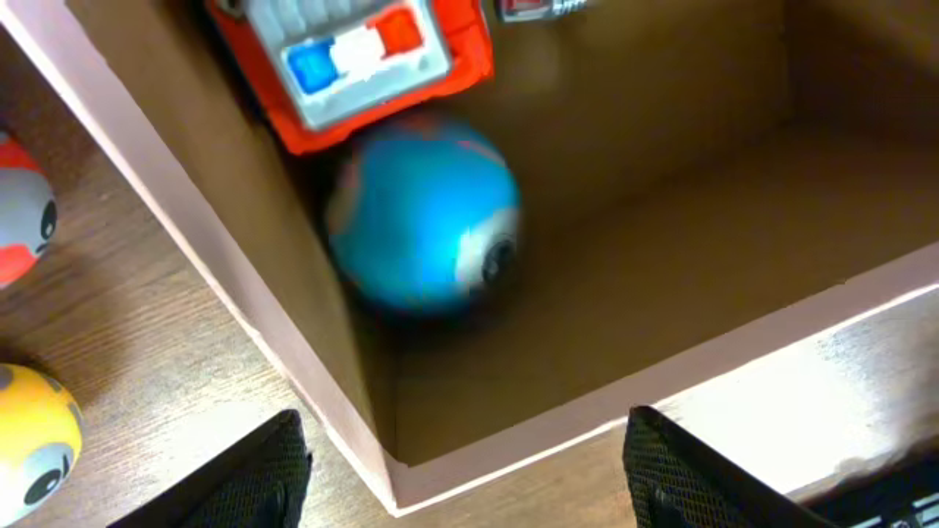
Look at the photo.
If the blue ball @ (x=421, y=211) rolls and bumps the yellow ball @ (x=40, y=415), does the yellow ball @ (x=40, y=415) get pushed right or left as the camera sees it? left
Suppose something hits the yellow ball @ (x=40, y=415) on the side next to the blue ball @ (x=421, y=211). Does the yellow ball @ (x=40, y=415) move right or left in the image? left
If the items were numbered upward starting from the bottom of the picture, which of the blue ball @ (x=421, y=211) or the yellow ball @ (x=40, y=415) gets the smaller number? the yellow ball
